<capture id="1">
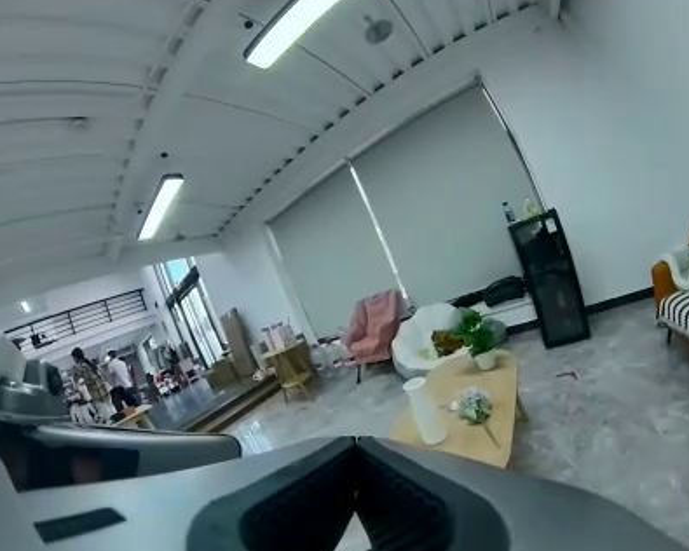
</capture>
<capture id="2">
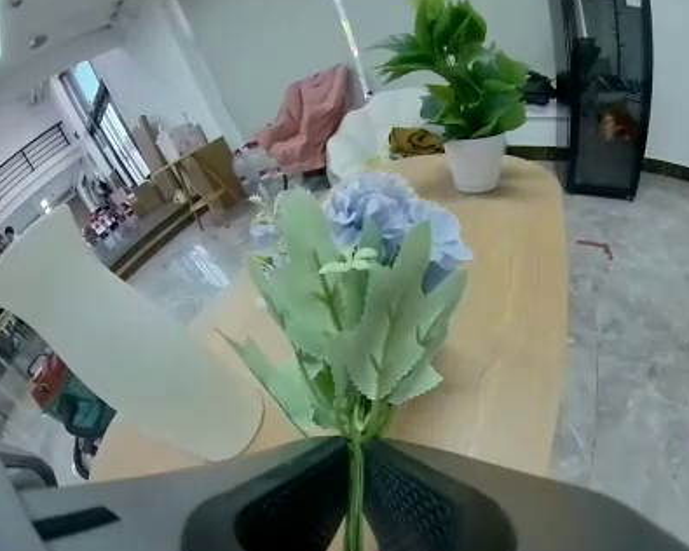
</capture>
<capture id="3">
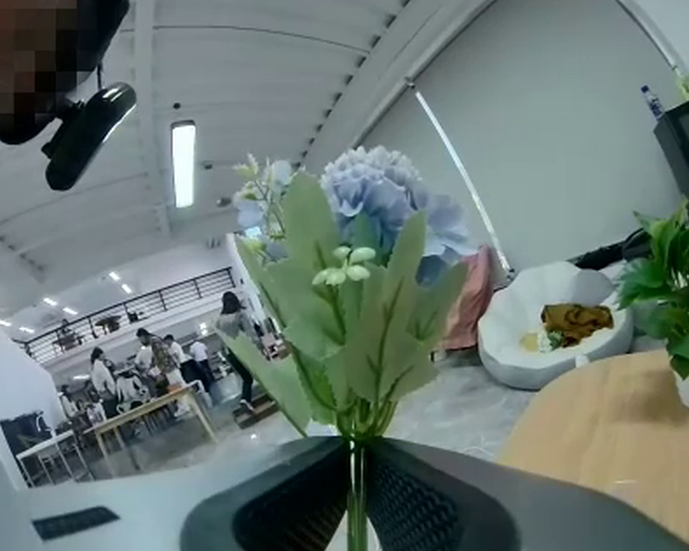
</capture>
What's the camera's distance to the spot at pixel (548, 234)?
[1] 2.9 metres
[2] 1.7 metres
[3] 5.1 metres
2

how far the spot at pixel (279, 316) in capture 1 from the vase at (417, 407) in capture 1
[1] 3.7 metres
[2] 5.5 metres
1

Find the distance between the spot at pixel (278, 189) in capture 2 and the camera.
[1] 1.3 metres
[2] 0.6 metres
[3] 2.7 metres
3

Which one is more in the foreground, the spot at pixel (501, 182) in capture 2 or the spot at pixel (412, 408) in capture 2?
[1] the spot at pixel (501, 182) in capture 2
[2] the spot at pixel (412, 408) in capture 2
2

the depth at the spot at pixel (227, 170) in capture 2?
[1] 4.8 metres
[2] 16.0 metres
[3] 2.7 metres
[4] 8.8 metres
3

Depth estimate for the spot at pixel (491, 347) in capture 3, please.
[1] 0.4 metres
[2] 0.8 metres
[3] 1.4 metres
3

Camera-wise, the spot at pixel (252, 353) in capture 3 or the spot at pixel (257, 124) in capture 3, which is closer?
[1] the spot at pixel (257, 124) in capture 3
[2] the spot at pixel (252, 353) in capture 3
2

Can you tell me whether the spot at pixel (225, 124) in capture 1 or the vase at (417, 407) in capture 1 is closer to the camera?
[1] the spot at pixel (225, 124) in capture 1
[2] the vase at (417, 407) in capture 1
2

